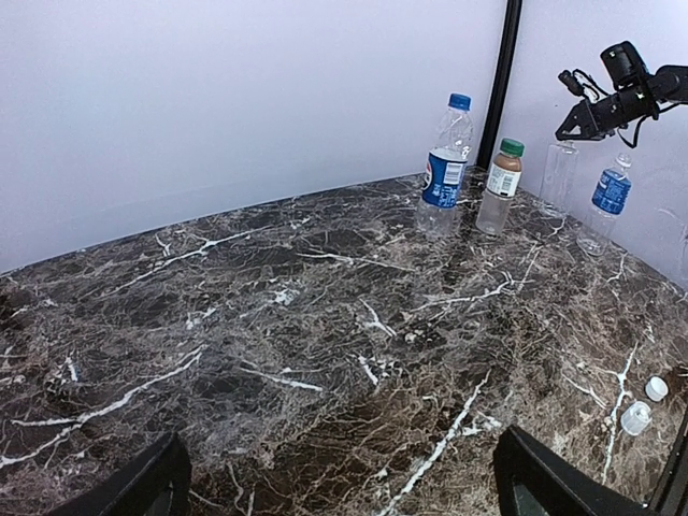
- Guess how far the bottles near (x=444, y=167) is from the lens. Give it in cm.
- The z-distance from the camera to the bottles near (x=444, y=167) is 50.6 centimetres.
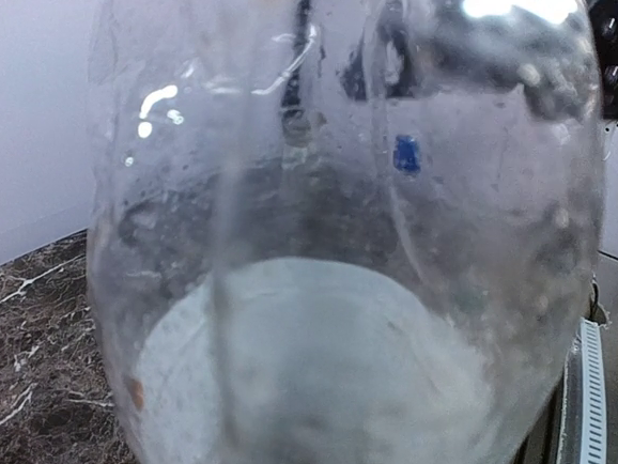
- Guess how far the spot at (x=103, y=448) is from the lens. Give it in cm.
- The z-distance from the camera to the spot at (x=103, y=448) is 24.9 centimetres.
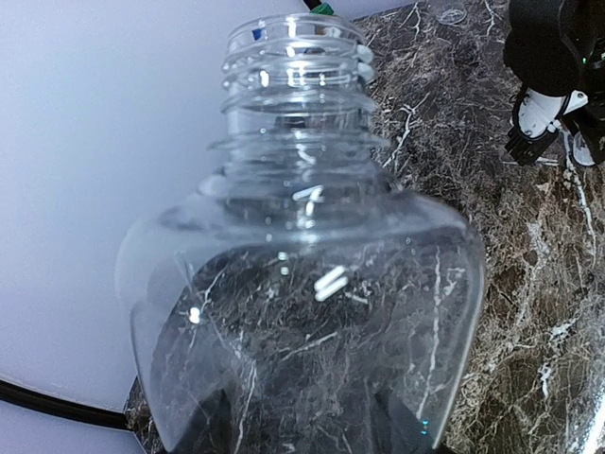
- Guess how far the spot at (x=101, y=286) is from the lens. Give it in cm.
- The z-distance from the camera to the spot at (x=101, y=286) is 54.4 centimetres.
